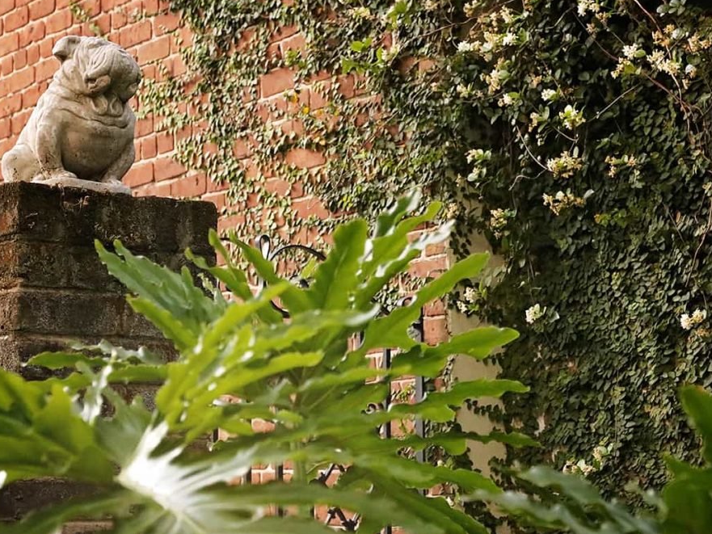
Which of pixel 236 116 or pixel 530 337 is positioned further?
pixel 236 116

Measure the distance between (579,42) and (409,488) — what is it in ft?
7.62

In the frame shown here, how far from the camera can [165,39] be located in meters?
5.27

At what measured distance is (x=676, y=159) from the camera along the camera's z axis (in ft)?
11.2

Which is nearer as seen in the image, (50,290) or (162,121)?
(50,290)

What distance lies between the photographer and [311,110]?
4.49m

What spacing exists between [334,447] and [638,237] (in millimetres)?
2301

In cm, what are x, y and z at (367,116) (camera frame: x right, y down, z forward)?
(4, -57, 425)

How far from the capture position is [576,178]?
11.9 ft

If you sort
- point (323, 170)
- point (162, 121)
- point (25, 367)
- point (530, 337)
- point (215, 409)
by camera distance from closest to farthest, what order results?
1. point (215, 409)
2. point (25, 367)
3. point (530, 337)
4. point (323, 170)
5. point (162, 121)

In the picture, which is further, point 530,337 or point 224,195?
point 224,195

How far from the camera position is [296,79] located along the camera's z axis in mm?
4552

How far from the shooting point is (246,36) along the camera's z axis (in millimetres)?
4827

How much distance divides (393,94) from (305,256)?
2.41 ft

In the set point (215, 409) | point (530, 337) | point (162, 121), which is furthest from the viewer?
point (162, 121)

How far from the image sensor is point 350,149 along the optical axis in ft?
14.0

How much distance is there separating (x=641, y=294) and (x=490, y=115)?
32.1 inches

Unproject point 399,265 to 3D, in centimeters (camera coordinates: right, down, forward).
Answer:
(5, 0, 141)

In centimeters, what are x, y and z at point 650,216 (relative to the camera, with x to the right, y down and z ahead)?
(91, -15, 345)

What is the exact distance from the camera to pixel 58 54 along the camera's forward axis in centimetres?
298

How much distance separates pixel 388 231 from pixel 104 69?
1.65 meters

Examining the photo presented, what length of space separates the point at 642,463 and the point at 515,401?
1.68 ft

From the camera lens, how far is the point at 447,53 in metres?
3.99
